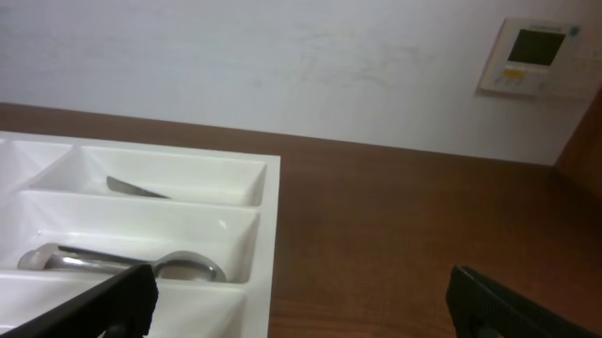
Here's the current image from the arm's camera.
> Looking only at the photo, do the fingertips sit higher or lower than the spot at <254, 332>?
Higher
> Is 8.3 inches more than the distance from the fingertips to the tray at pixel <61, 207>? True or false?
False
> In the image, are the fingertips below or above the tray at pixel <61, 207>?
Below
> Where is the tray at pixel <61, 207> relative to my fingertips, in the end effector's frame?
9.7 inches left; 3.8 inches down; 7.6 inches forward
